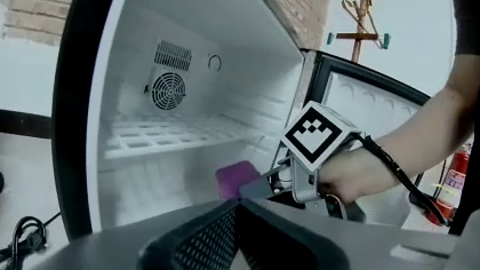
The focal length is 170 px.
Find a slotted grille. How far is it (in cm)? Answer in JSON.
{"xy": [168, 55], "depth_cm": 33.8}
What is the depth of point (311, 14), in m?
1.24
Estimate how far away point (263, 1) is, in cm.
19.3
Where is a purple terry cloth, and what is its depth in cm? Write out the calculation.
Pixel: (232, 176)
Edge pixels: (218, 186), (260, 173)
Size in pixels = √((260 - 218)² + (186 - 173)²) = 44 px
True size ≈ 7.8 cm
Depth = focal length × true size / size in pixels = 170 × 7.8 / 44 = 30.1 cm
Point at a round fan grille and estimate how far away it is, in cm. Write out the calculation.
Pixel: (168, 87)
Edge pixels: (168, 72), (168, 109)
Size in pixels = 109 - 72 = 37 px
True size ≈ 8.0 cm
Depth = focal length × true size / size in pixels = 170 × 8.0 / 37 = 36.8 cm
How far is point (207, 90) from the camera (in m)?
0.45
